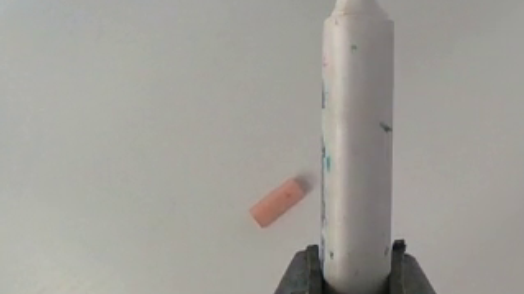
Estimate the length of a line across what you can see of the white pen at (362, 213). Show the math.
Real span ≈ 1.2 cm
Endpoints: (321, 213), (390, 213)
Apparent span = 390 − 321 = 69 px
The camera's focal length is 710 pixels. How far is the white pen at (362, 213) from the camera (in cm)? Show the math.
Distance = focal length × real span ÷ apparent span = 710 × 1.2 ÷ 69 = 12.3 cm
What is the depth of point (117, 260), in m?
0.396
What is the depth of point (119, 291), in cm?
39.0
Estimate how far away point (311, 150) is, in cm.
40.1
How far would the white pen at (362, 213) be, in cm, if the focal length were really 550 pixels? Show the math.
Distance = focal length × real span ÷ apparent span = 550 × 1.2 ÷ 69 = 9.6 cm
